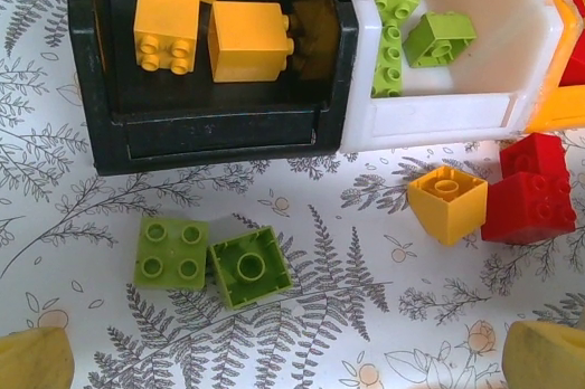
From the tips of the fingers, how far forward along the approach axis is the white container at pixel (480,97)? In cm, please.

Counting only the direction the gripper points, the white container at pixel (480,97) is ahead of the jaw tips by 17 centimeters.

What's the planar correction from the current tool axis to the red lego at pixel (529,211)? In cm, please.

To center the red lego at pixel (529,211) on the tool axis, the gripper moves 13 centimeters to the right and 4 centimeters down.

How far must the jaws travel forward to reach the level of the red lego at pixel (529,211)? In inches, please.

Only counting the approach direction, the red lego at pixel (529,211) is forward of the fingertip plane by 5 inches.

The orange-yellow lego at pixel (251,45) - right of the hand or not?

no

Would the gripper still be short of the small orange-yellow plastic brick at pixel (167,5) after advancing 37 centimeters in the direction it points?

no

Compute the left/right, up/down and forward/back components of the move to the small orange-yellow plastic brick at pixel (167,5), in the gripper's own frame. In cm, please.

The TCP reaches the small orange-yellow plastic brick at pixel (167,5) after a tool-frame translation of 6 centimeters to the left, 6 centimeters up and 17 centimeters forward.

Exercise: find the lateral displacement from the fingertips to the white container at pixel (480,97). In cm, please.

Centering the tool tip on the white container at pixel (480,97) calls for a sideways translation of 11 centimeters to the right.

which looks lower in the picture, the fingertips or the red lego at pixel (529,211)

In the picture, the fingertips appear lower than the red lego at pixel (529,211).

